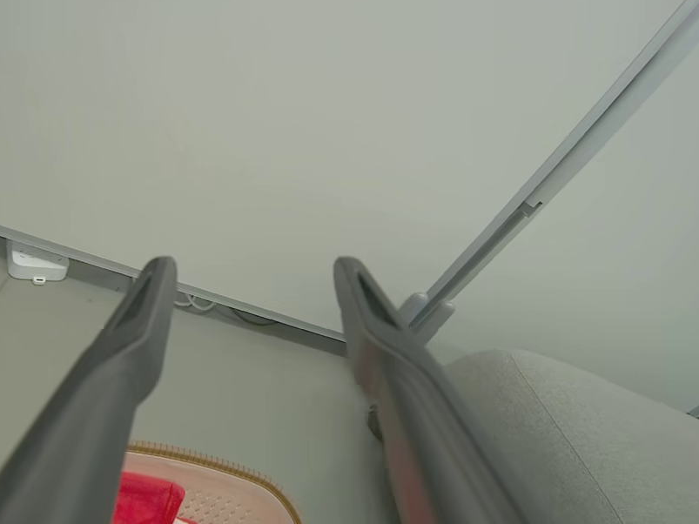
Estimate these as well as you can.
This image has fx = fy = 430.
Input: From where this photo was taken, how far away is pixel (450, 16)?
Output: 596 millimeters
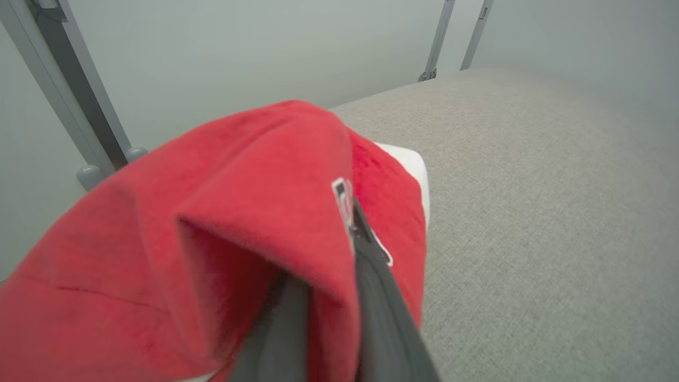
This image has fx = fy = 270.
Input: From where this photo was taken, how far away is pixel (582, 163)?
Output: 349 millimeters
